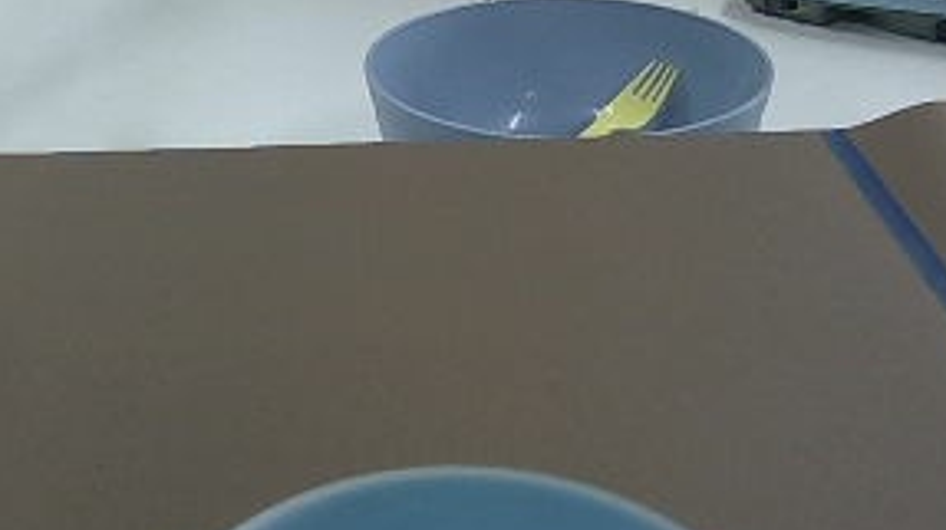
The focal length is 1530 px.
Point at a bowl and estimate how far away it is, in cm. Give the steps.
Position in the image: (499, 67)
Edges: (367, 72), (769, 61)
Span in the image = √((769 - 367)² + (72 - 61)²) = 402 px
Actual span ≈ 19.6 cm
Depth = focal length · actual span / span in the image = 1530 · 19.6 / 402 = 74.6 cm
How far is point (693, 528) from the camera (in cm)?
41.2
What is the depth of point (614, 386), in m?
0.476
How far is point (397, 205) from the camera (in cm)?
59.4
